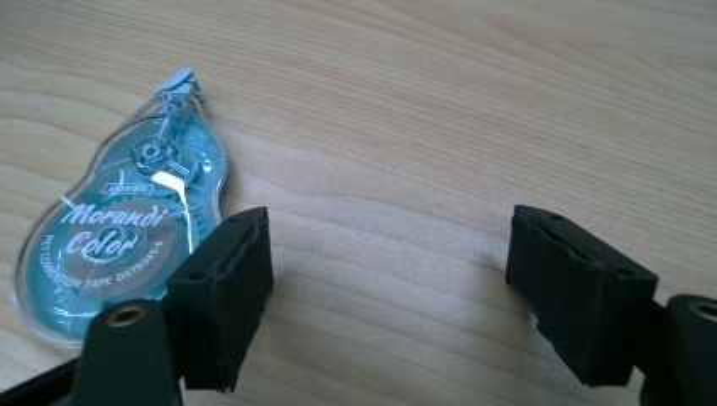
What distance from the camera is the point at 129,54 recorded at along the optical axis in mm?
156

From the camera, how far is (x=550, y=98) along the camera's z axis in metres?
0.142

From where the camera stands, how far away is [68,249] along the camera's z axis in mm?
98

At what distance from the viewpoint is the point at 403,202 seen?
4.69 inches

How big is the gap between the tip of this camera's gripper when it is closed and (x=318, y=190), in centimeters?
2.6

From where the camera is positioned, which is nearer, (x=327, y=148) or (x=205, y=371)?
(x=205, y=371)

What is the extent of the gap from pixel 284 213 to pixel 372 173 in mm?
32

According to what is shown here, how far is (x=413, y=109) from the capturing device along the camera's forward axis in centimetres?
13.9

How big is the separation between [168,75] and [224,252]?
4.50 inches

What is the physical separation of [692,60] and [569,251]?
14.9cm

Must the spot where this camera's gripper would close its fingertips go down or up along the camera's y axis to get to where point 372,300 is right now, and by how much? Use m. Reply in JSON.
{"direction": "down", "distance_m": 0.021}

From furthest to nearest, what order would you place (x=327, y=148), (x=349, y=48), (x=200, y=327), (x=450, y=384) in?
1. (x=349, y=48)
2. (x=327, y=148)
3. (x=450, y=384)
4. (x=200, y=327)

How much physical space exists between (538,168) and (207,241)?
108mm

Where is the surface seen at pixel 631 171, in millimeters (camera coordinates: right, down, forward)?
(94, -11, 126)

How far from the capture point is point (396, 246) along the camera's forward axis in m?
0.112

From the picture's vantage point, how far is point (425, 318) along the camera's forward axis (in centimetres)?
10.1

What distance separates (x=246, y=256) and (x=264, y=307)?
0.032 m

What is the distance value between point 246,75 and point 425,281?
108mm

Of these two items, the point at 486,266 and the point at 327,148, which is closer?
the point at 486,266

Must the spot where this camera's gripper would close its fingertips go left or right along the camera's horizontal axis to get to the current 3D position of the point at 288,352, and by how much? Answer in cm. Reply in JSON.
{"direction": "left", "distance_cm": 2.7}

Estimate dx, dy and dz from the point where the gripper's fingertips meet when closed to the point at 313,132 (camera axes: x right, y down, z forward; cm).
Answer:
(-2.5, -3.2, 2.1)

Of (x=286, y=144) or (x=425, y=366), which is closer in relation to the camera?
(x=425, y=366)

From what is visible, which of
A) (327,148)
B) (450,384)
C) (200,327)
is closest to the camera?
(200,327)

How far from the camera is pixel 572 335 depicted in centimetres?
6.9

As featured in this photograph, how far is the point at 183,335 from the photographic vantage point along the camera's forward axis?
2.45 inches

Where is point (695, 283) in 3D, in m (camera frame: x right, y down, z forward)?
(0.099, 0.024, 0.107)

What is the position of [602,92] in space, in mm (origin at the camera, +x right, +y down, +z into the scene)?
(97, -44, 144)
